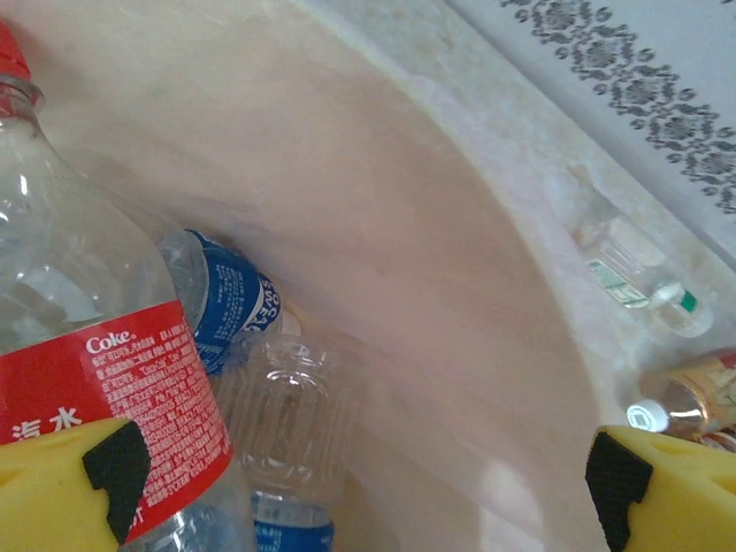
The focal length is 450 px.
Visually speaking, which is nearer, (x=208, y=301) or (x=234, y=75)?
(x=234, y=75)

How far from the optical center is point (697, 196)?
536 millimetres

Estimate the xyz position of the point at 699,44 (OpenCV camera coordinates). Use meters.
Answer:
(0.317, -0.220, 0.418)

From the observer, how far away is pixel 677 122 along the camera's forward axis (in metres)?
0.483

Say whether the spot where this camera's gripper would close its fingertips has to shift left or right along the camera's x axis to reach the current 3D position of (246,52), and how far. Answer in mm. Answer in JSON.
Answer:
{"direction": "left", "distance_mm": 30}

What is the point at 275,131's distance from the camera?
0.138m

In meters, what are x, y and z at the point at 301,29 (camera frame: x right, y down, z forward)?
(-0.013, -0.057, 0.103)

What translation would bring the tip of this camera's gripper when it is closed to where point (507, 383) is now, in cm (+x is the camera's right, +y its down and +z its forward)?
(3.8, -0.7, 2.6)

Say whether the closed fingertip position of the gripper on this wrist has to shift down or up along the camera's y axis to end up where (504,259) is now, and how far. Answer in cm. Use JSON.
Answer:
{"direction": "up", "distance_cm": 3.9}

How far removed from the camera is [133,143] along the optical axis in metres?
0.173

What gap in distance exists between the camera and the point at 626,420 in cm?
47.0

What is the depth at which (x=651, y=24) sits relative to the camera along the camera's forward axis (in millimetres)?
427

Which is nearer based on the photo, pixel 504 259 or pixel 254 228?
pixel 504 259

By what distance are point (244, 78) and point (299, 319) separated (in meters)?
0.118

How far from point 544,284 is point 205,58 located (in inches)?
4.27

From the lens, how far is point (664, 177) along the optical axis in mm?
541

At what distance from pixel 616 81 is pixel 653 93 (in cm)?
3.9

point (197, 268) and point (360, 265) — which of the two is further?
point (197, 268)

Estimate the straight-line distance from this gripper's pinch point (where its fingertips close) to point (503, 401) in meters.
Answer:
0.048

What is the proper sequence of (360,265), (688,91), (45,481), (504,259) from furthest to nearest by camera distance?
(688,91)
(360,265)
(504,259)
(45,481)

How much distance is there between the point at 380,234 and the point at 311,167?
30 millimetres

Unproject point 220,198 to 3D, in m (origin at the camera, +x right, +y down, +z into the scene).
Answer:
(-0.056, -0.033, 0.182)

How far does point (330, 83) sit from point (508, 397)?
0.307 ft

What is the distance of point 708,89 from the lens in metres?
0.442

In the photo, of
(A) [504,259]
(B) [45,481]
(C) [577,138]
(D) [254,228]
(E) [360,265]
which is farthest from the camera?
(C) [577,138]

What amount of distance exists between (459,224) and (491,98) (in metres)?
0.449

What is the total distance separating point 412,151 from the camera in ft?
0.371
